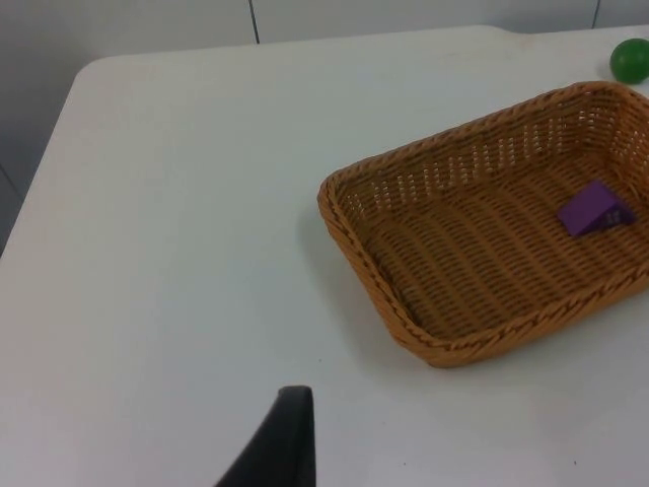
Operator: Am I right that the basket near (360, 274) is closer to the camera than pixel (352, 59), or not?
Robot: Yes.
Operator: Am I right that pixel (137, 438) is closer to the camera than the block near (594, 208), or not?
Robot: Yes.
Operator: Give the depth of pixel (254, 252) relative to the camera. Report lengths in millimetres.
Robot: 544 mm.
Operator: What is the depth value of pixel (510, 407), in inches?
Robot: 17 in.
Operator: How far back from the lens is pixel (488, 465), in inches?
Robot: 16 in.
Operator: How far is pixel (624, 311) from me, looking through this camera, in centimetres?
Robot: 48 cm.
